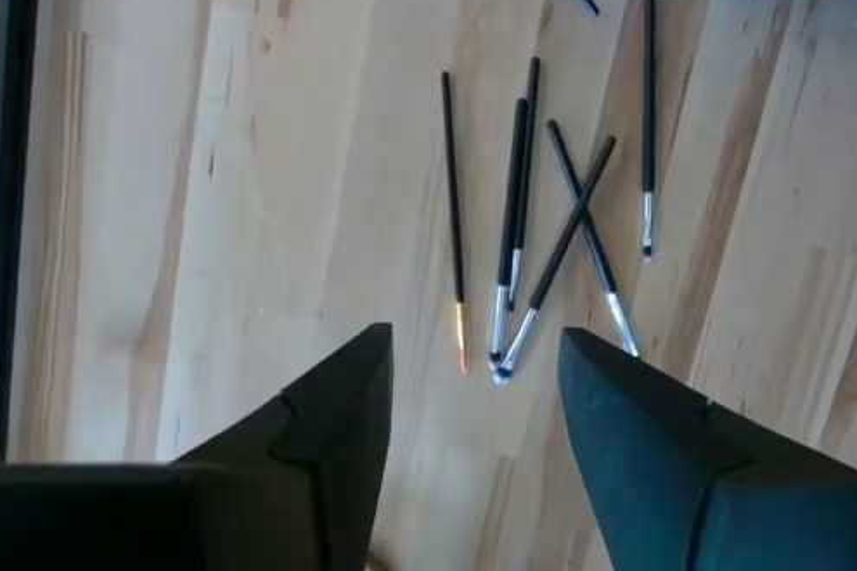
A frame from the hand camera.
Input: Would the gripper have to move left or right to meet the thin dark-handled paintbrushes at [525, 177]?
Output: Right
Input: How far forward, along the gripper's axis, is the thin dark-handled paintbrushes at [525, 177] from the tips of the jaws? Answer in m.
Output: Roughly 0.214 meters
